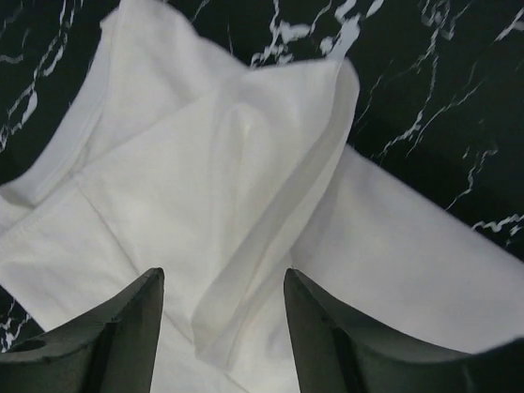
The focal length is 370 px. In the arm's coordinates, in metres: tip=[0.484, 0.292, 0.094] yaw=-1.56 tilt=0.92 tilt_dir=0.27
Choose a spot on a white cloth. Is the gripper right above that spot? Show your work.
White cloth: pixel (191, 168)
Spot straight below the gripper: (266, 262)
Offset right in the picture ≈ -0.048 m
Offset up in the picture ≈ 0.060 m
Picture right, in the arm's axes = (cos(yaw), sin(yaw)) = (cos(-1.56), sin(-1.56)) = (0.011, -1.000)
Picture up, in the arm's axes = (-sin(yaw), cos(yaw)) = (1.000, 0.011)
Move = offset right × picture right + offset up × picture up = -0.048 × (0.011, -1.000) + 0.060 × (1.000, 0.011) = (0.059, 0.049) m
Goal = tip + move = (0.484, 0.292) + (0.059, 0.049) = (0.543, 0.341) m
Distance to move = √(0.059² + 0.049²) = 0.077 m
Lined up (within 0.02 m)? 0.077 ≥ 0.02, so no
